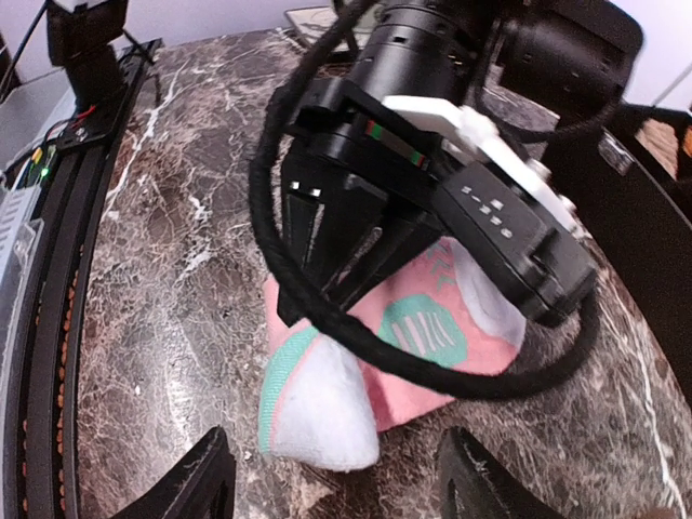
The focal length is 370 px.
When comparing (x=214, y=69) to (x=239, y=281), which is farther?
(x=214, y=69)

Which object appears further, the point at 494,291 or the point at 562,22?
the point at 494,291

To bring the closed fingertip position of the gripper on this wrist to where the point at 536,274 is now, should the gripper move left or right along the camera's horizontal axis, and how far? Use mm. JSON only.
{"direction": "right", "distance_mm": 48}

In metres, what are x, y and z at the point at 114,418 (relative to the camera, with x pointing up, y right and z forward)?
(-0.086, -0.120, 0.163)

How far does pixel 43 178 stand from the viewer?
27.8 cm

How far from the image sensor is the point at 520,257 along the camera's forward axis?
8.3 centimetres

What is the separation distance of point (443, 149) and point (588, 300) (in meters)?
0.085

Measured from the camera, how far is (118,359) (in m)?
0.184

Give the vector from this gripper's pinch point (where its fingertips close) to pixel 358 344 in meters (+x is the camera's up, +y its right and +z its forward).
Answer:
(0.035, 0.004, -0.019)

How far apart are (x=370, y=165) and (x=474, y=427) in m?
0.139

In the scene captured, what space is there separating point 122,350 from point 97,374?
2.2cm

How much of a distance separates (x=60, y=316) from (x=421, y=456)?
235 mm

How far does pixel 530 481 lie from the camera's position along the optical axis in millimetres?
149

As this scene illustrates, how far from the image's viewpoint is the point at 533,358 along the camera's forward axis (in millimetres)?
191

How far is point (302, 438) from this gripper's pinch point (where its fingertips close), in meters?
0.031

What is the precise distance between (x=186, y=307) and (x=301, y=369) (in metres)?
0.101

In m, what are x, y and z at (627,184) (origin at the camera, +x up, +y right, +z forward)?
(0.054, 0.206, 0.202)

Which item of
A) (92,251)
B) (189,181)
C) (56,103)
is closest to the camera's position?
(92,251)

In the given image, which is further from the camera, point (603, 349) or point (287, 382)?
point (603, 349)

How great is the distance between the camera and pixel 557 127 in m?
0.257

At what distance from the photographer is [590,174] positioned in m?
0.235

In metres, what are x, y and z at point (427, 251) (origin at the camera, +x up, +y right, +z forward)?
(0.005, 0.056, 0.221)

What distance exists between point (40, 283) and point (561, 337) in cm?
35.8

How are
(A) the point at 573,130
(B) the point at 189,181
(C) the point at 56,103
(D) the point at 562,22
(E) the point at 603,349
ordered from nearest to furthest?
(D) the point at 562,22 < (A) the point at 573,130 < (E) the point at 603,349 < (B) the point at 189,181 < (C) the point at 56,103

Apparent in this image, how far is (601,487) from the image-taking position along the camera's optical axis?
142 millimetres

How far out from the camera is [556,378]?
3.03 inches

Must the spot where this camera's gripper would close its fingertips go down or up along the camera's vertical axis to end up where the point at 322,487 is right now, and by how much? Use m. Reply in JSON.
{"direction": "down", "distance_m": 0.054}
